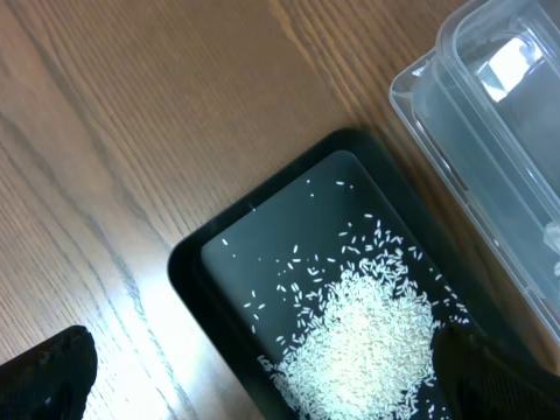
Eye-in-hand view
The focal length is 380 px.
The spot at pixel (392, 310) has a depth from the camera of thirty-two centimetres.
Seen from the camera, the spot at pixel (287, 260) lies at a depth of thirty-two centimetres.
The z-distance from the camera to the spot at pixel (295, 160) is thirty-two centimetres.
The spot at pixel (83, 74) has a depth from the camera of thirty-three centimetres.
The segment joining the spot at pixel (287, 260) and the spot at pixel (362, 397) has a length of thirteen centimetres.
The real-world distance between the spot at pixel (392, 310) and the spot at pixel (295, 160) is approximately fifteen centimetres.
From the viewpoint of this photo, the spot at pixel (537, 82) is thirty-two centimetres away.
